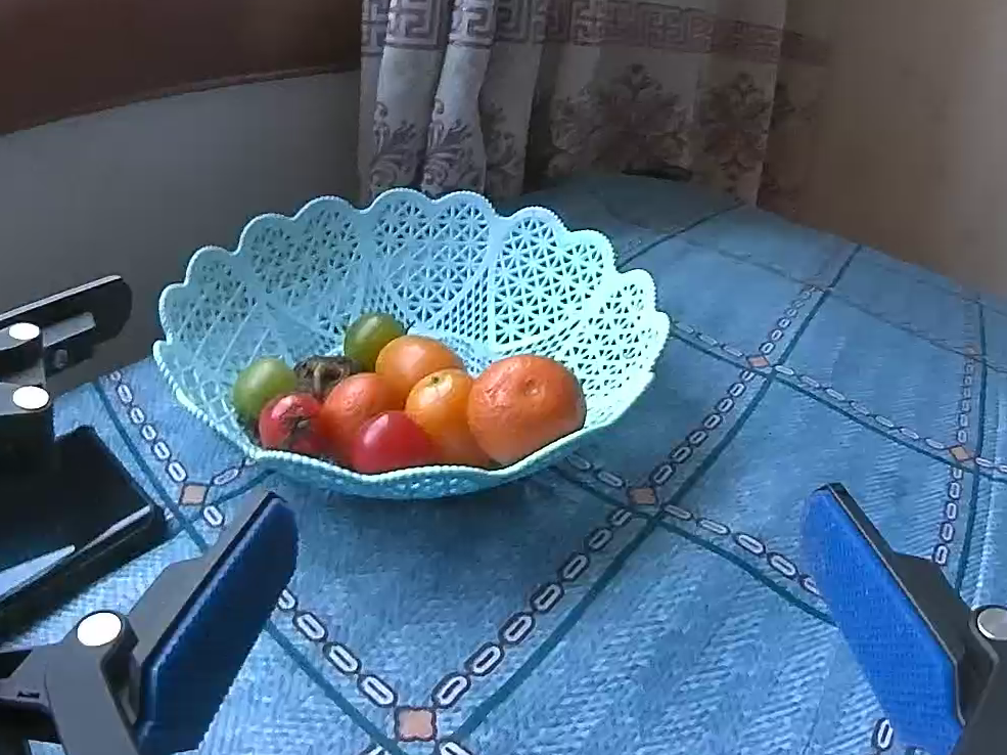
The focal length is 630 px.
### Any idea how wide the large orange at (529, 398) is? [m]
0.039 m

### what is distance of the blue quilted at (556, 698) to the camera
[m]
0.164 m

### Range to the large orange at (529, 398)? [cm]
19.8 cm

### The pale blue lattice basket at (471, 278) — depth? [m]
0.343 m

